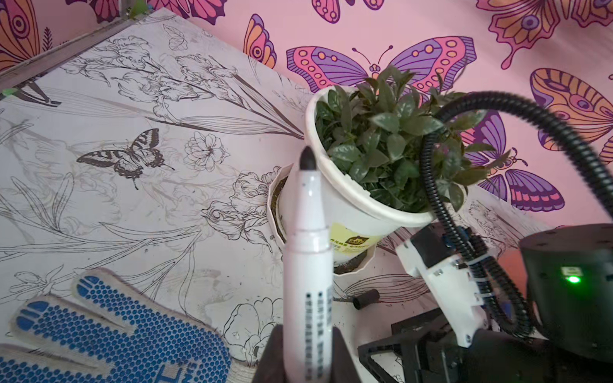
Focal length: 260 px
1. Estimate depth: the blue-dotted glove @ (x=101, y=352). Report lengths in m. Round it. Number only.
0.20
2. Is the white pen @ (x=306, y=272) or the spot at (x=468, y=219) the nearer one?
white pen @ (x=306, y=272)
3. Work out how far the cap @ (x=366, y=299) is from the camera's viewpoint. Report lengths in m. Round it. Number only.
0.32
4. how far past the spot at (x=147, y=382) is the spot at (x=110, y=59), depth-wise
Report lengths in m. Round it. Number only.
0.16
